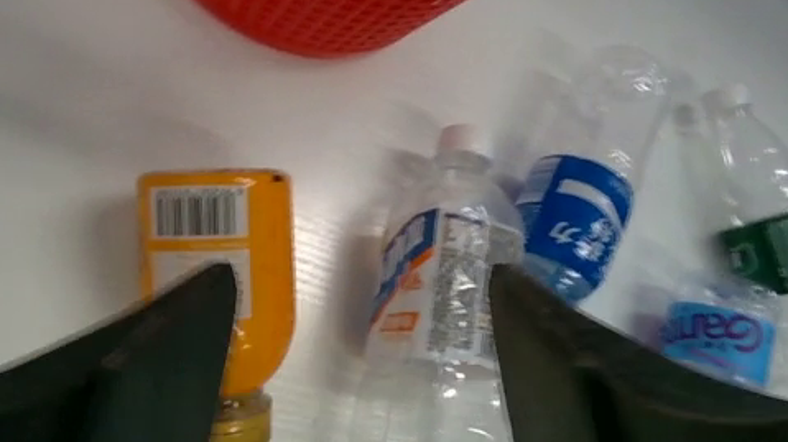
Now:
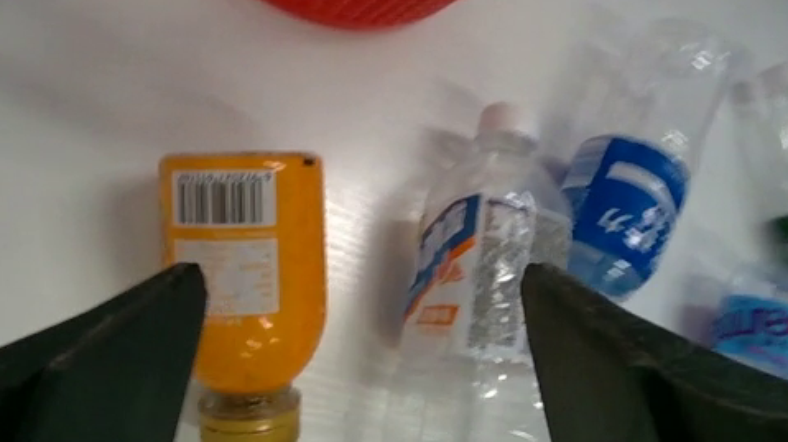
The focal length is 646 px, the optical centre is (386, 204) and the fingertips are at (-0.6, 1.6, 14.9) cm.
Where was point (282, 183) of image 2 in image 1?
[254, 198]
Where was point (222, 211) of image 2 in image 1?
[198, 224]
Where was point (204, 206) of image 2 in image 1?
[181, 219]
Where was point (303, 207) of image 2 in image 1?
[273, 221]
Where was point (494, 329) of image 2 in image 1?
[452, 333]
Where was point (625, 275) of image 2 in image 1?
[576, 284]
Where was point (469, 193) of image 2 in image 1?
[428, 207]
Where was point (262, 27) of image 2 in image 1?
[233, 54]
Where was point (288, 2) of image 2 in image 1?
[258, 31]
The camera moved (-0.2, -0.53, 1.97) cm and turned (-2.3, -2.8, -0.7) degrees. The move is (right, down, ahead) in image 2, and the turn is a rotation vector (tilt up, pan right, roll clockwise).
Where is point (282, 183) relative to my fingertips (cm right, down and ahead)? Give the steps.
Same point in image 1: (254, 198)
Lens distortion: small
With the camera's turn undone = (254, 198) rotated by (2.3, 2.8, 0.7) degrees = (287, 171)
Parallax in y = 171 - 183 = -12 px
Pixels from centre = 171 - 204 = -33 px
Depth = (focal length * move down - pixels from centre * move ahead) / parallax = (646 * (-0.53) - (-33) * 1.97) / (-12) = (-342.38 - (-65.01)) / (-12) = -277.37 / (-12) = 23.1 cm
Right of the camera = (x - centre x) * depth / focal length = (282 - 386) * 23.1 / 646 = -3.7 cm
Down from the camera = (y - centre y) * depth / focal length = (183 - 204) * 23.1 / 646 = -0.8 cm
From the fingertips = (right, down, depth) - fingertips = (-3.7, -0.8, 23.1) - (-0.6, 1.6, 14.9) = (-3.1, -2.4, 8.2) cm
Between the fingers? no
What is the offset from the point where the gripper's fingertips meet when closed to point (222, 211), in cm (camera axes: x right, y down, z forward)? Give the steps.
Same point in image 1: (198, 224)
Lens distortion: small
With the camera's turn undone = (198, 224) rotated by (2.3, 2.8, 0.7) degrees = (232, 196)
Parallax in y = 196 - 211 = -15 px
Pixels from centre = 196 - 204 = -8 px
Depth = (focal length * move down - pixels from centre * move ahead) / parallax = (646 * (-0.53) - (-8) * 1.97) / (-15) = (-342.38 - (-15.76)) / (-15) = -326.62 / (-15) = 21.8 cm
Right of the camera = (x - centre x) * depth / focal length = (222 - 386) * 21.8 / 646 = -5.5 cm
Down from the camera = (y - centre y) * depth / focal length = (211 - 204) * 21.8 / 646 = 0.2 cm
From the fingertips = (right, down, depth) - fingertips = (-5.5, 0.2, 21.8) - (-0.6, 1.6, 14.9) = (-4.9, -1.4, 6.9) cm
Between the fingers? no
